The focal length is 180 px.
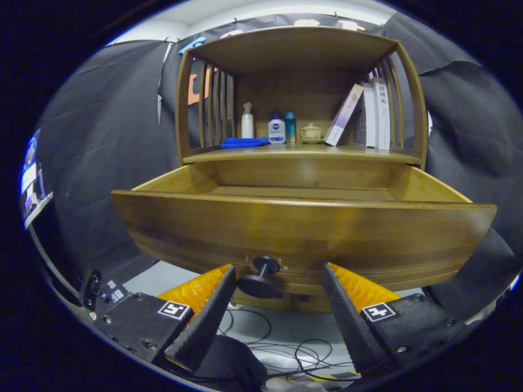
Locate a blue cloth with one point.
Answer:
(244, 142)

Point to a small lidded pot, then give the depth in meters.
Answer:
(311, 132), 0.515 meters

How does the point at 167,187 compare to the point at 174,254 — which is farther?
the point at 167,187

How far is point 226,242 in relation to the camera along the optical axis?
0.527 ft

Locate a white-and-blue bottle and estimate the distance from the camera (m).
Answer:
(276, 131), 0.564 m

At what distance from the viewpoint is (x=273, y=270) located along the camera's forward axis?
0.496 ft

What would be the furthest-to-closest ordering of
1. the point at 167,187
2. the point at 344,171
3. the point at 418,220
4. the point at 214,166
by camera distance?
the point at 214,166 → the point at 344,171 → the point at 167,187 → the point at 418,220

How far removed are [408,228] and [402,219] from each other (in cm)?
1.4

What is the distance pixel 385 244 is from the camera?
11.1 centimetres

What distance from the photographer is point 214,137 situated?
0.52m

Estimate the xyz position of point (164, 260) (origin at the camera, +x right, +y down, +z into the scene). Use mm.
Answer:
(-147, 106, 214)

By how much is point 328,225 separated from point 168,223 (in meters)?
0.17

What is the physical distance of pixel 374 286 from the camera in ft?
0.27

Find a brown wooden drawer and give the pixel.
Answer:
(307, 231)

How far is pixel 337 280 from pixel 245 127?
62.0 centimetres

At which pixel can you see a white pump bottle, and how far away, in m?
(247, 122), 0.588 m

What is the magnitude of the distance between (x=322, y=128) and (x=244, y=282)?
62.0cm

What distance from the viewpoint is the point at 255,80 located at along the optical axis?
551 mm

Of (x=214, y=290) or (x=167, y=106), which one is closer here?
(x=214, y=290)

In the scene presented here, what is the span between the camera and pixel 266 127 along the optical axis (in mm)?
624

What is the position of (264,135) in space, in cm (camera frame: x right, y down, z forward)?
(0.6, -26.4, 63.7)

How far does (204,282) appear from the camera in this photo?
0.351 ft
